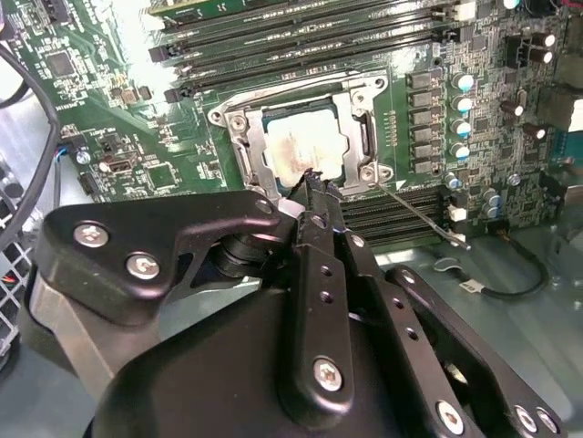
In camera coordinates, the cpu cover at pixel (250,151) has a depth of 0.213 m.
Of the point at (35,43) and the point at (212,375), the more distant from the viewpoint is the point at (35,43).
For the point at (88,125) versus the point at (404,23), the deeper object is the point at (88,125).
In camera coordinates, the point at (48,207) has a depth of 0.254 m.
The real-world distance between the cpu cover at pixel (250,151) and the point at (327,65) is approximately 0.064 m.
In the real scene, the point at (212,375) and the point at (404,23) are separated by 0.189 m, point to point.
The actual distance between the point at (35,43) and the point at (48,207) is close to 0.114 m.
